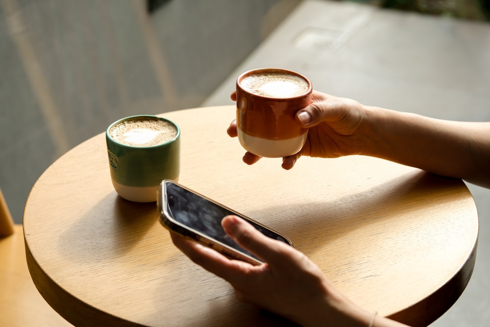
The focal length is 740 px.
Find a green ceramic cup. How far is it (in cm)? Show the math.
Pixel: (142, 155)
Edge pixels: (133, 200), (151, 115)
Size in pixels = √((151 − 133)² + (200 − 115)²) = 87 px
Real size ≈ 9.6 cm
Distance from the camera = focal length × real size ÷ size in pixels = 740 × 9.6 ÷ 87 = 81.7 cm
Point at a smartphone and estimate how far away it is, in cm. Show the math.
Pixel: (205, 220)
Edge pixels: (158, 197), (292, 245)
Size in pixels = √((292 − 158)² + (245 − 197)²) = 142 px
Real size ≈ 14.4 cm
Distance from the camera = focal length × real size ÷ size in pixels = 740 × 14.4 ÷ 142 = 75.0 cm
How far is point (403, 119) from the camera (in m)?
0.924
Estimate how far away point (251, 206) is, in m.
0.866
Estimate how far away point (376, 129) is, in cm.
92.0
